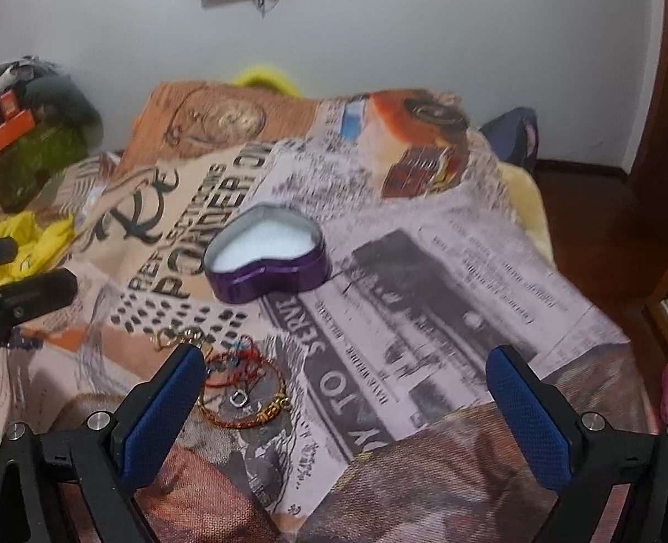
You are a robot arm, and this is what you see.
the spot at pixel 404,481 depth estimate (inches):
5.6
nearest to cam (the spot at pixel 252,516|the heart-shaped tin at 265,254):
spot at pixel 252,516
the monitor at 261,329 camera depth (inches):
not visible
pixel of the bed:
464,287
